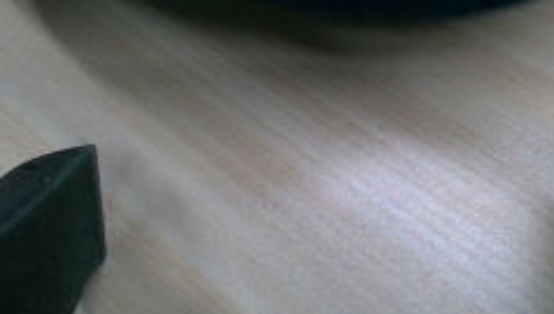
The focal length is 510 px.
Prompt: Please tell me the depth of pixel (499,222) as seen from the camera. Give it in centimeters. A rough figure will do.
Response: It's 10 cm away.

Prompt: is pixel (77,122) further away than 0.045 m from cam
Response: yes

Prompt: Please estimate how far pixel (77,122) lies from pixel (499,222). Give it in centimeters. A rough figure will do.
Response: They're about 9 cm apart.

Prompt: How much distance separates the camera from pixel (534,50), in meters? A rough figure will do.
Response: Looks like 0.12 m.

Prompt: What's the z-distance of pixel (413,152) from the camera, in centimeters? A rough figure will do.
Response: Approximately 11 cm.

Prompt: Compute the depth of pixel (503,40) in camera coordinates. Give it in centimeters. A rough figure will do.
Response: That's 12 cm.

